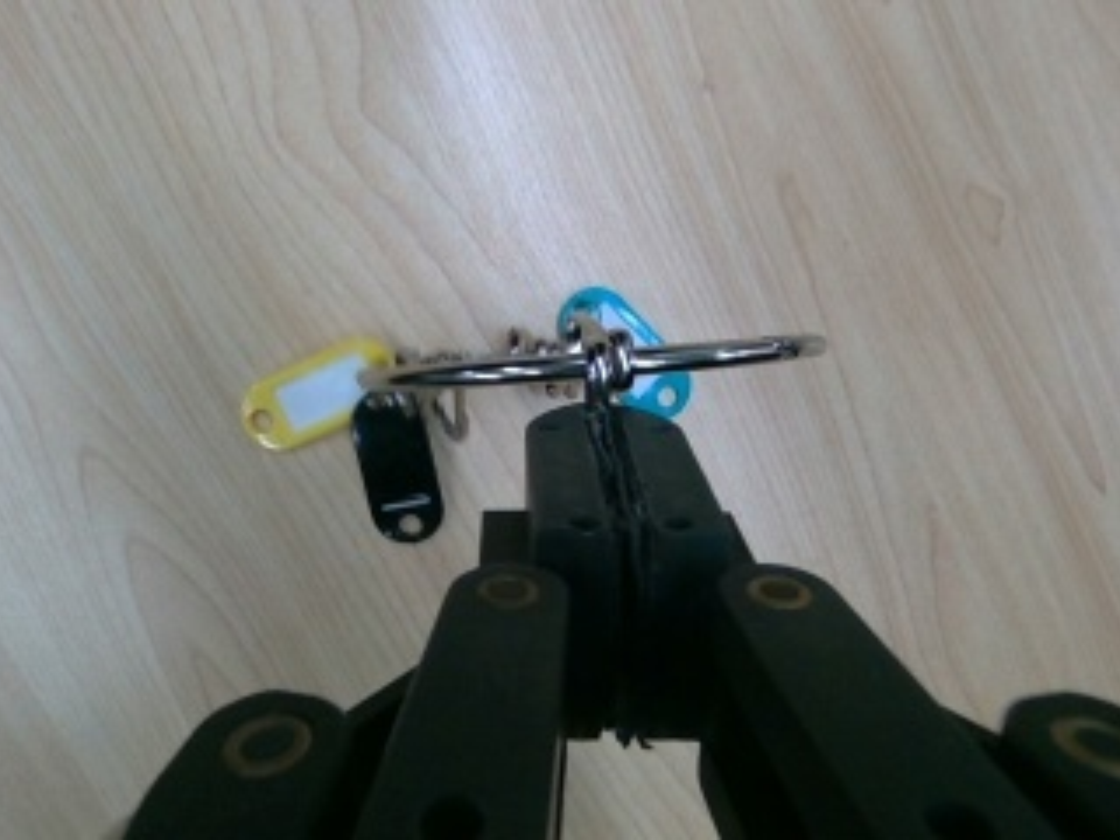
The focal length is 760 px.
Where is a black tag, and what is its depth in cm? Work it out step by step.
Pixel: (397, 463)
Edges: (361, 476), (432, 458)
Span in the image = sqrt((432 - 361)^2 + (476 - 458)^2) = 73 px
Physical span: about 2.1 cm
Distance from the camera = focal length * physical span / span in the image = 760 * 2.1 / 73 = 21.9 cm
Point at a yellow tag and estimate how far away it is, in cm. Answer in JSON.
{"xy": [313, 397], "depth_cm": 22.0}
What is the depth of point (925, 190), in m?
0.238
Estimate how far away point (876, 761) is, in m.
0.050
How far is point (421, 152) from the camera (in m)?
0.220
